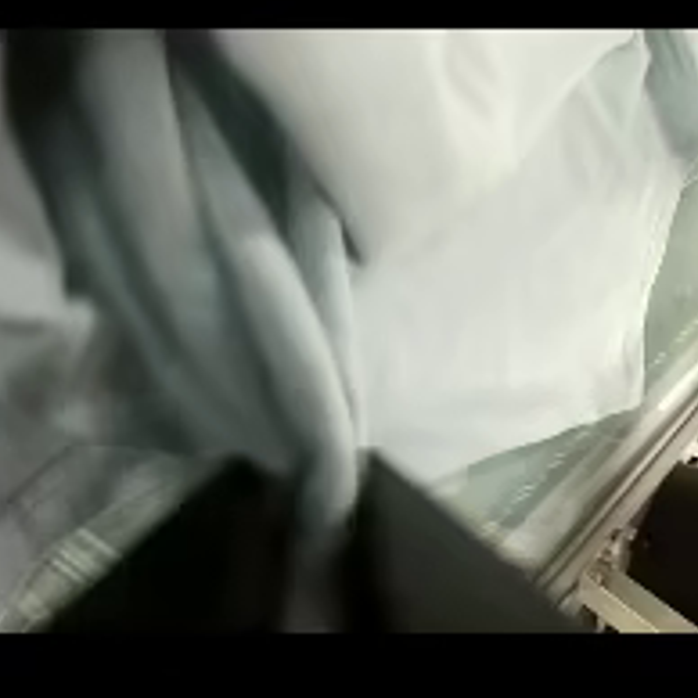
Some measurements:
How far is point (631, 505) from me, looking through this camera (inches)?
22.0 in
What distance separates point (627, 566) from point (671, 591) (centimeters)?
3.1 cm
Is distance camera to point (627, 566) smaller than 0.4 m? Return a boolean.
False
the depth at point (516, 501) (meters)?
0.418 m
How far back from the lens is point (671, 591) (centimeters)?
55.4 cm
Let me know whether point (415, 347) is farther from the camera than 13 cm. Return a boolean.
True
